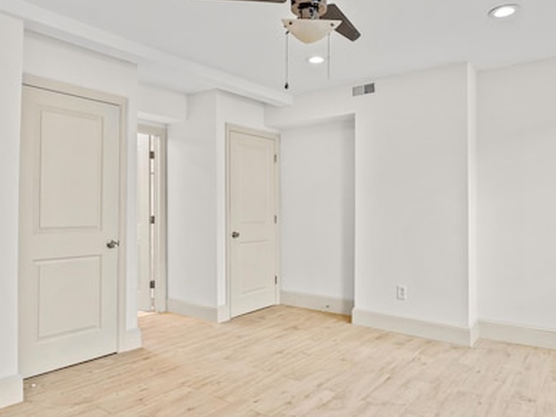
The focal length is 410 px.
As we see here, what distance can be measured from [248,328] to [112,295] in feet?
4.37

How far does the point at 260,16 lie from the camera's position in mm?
2899

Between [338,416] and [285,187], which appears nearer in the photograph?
[338,416]

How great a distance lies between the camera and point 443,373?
2955 millimetres

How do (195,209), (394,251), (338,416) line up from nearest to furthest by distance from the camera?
(338,416) < (394,251) < (195,209)

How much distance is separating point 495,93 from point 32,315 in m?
4.23

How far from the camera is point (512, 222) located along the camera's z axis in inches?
139

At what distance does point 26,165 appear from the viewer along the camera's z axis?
3211mm

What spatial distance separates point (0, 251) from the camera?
286 centimetres

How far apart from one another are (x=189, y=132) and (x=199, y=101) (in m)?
0.37

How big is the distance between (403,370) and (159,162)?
3530 mm

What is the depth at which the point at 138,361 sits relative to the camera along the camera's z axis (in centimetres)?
347

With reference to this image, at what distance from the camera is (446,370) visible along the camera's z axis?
3005mm

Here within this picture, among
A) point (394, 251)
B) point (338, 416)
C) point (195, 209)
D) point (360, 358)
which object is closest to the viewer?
point (338, 416)

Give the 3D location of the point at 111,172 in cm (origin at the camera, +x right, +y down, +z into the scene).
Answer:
(-135, -29, 364)

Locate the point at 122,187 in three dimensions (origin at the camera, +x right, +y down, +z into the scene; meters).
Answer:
(-1.28, -0.18, 3.71)

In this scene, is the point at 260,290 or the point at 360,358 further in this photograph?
the point at 260,290

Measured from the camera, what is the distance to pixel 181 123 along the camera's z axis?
4.90 metres

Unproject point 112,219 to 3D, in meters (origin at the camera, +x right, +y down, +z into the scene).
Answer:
(-1.35, 0.10, 3.67)

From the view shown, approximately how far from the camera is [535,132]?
342 cm

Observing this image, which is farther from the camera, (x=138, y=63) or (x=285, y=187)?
(x=285, y=187)

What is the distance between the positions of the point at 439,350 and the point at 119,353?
2724 millimetres

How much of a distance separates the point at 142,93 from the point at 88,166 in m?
1.27
